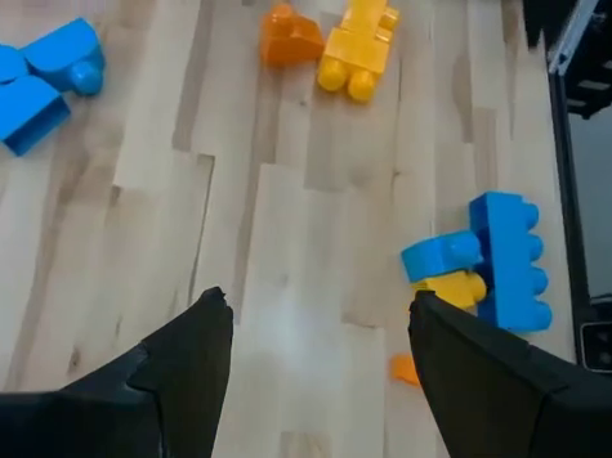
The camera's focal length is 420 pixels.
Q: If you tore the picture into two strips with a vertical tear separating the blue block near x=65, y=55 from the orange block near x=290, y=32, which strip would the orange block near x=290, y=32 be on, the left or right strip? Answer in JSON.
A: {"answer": "right"}
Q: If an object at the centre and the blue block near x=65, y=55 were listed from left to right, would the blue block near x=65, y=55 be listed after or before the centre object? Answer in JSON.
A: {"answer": "before"}
